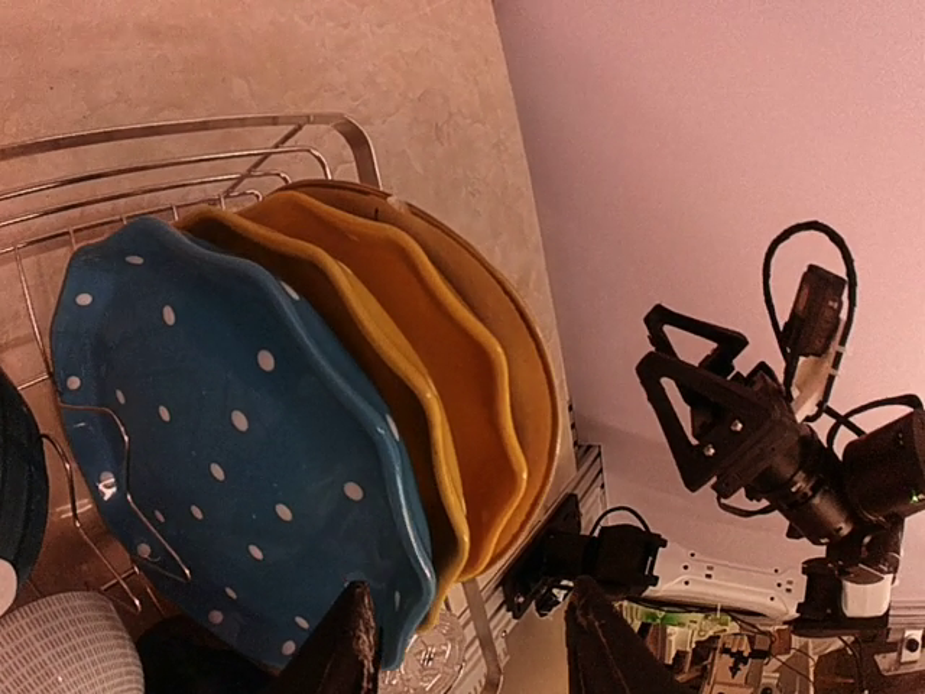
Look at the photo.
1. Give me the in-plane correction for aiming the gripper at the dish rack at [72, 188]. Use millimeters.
209 millimeters to the left, 72 millimeters up
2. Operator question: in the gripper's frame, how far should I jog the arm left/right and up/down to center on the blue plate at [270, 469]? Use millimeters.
67 millimeters to the left, 22 millimeters down
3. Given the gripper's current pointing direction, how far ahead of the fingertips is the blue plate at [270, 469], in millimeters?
67 millimeters
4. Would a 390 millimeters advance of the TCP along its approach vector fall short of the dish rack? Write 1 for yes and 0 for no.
0
